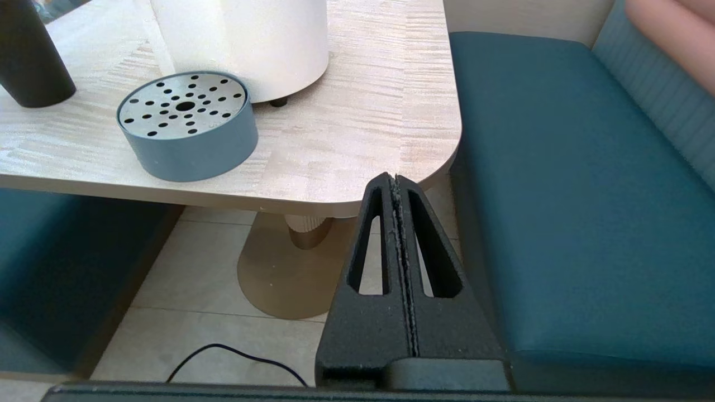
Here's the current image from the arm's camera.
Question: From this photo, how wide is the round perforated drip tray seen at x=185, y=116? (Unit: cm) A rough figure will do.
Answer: 11

